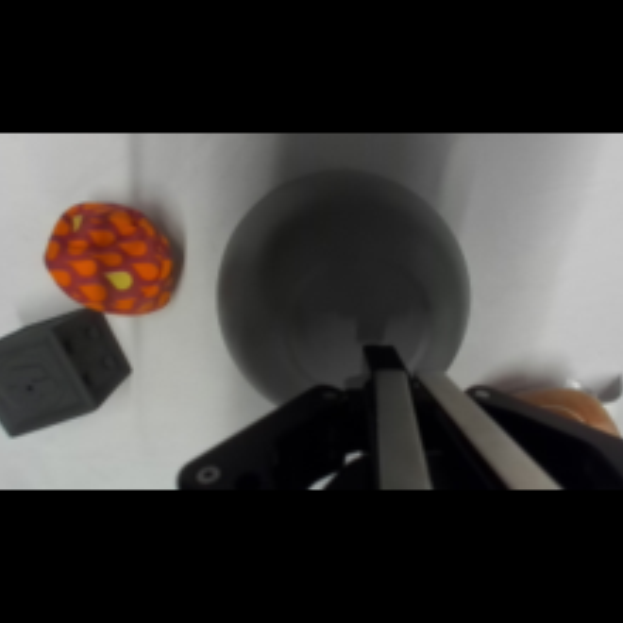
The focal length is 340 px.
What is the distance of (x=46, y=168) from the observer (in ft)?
0.696

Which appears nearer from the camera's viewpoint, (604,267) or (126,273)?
(126,273)

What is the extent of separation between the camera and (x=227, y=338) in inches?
8.64

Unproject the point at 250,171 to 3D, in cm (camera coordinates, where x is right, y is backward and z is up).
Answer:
(-3.9, -22.1, 9.0)

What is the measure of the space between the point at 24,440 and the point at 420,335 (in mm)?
301

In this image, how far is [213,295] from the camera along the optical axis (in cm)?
24.2

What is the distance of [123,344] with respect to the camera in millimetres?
246

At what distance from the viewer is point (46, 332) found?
19.2cm

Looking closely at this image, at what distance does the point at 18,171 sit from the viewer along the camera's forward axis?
211mm

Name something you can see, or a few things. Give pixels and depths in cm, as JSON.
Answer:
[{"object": "orange ball", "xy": [111, 259], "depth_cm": 18.7}, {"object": "dark cube", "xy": [55, 369], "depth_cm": 19.8}]

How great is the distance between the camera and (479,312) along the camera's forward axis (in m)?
0.260

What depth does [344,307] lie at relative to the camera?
0.186 m

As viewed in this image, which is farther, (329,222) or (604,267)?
(604,267)

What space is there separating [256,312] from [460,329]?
122 millimetres

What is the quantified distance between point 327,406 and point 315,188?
0.136m

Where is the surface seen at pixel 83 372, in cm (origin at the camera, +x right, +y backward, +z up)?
(-13.6, -20.5, -3.7)

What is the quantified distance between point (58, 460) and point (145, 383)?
9.8 cm

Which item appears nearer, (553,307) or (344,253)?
(344,253)
